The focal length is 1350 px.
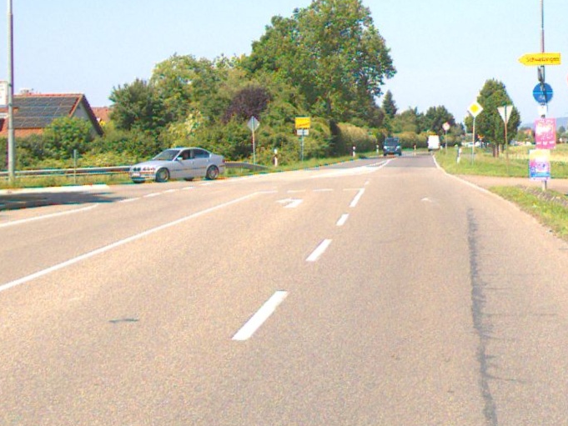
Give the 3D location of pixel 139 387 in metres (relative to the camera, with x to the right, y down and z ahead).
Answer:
(-0.84, 0.98, 8.25)

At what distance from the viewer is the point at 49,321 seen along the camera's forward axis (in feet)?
37.3

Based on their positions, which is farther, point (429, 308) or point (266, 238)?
point (266, 238)

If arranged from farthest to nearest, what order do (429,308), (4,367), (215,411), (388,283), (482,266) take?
(482,266), (388,283), (429,308), (4,367), (215,411)

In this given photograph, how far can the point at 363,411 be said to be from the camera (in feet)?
24.2

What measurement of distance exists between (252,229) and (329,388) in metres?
13.1

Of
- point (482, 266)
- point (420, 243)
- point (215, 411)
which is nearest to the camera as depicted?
point (215, 411)

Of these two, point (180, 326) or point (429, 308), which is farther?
point (429, 308)

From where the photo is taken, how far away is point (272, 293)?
41.8 ft

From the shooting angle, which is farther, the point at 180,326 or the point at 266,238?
the point at 266,238

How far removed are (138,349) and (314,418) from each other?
2.66 metres

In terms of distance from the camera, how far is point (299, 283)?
44.1 ft

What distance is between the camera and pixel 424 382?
8.15 metres

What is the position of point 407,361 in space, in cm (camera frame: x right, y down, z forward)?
(82, 94, 898)

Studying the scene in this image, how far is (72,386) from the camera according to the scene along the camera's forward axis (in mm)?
8349

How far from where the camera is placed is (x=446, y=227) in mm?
20702

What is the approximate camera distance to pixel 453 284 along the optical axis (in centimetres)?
1333

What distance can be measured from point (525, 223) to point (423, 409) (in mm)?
14517

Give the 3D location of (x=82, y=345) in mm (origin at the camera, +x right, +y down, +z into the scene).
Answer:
(-1423, 897, 10017)

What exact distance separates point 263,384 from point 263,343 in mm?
1716

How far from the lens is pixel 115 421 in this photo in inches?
286

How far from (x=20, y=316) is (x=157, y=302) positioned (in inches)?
47.4

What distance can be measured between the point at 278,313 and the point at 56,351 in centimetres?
226
